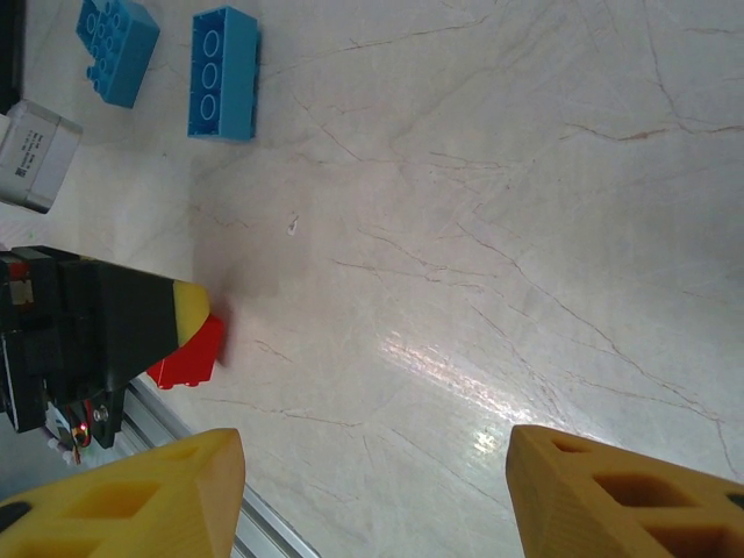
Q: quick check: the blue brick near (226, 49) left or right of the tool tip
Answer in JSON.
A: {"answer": "left"}
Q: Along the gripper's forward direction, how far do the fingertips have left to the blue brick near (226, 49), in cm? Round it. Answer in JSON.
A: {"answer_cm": 19}
